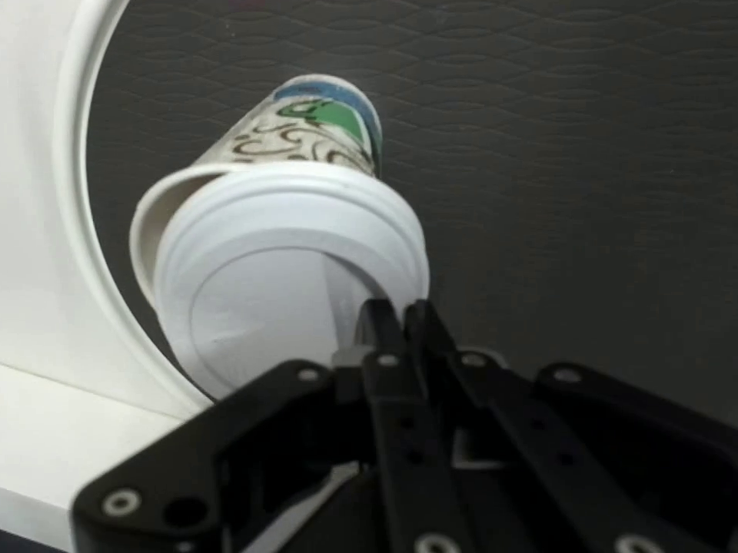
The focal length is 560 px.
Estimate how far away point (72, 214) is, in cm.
33.6
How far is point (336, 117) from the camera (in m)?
0.213
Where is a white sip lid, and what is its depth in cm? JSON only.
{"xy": [291, 243], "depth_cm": 15.3}
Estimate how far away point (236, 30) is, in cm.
25.1
